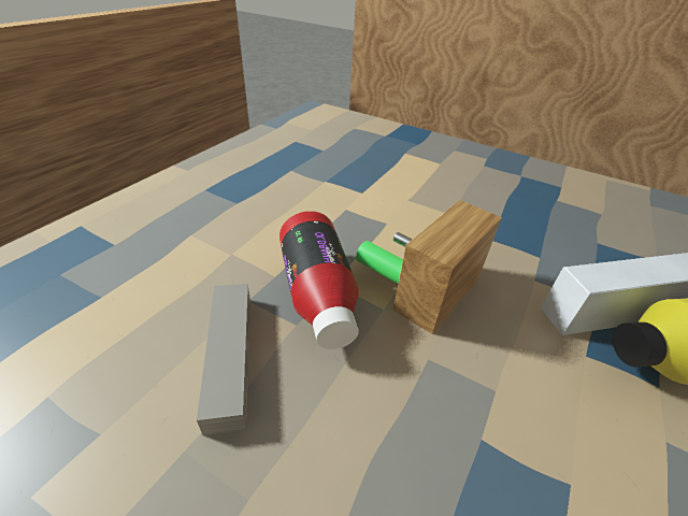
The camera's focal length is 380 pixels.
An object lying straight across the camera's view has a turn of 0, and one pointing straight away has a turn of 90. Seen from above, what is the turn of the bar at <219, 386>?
81 deg
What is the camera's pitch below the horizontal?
40 deg
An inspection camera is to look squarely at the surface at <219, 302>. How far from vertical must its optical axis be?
0 deg
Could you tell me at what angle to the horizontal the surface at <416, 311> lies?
90 deg
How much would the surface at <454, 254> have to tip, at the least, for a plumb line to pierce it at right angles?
0 deg
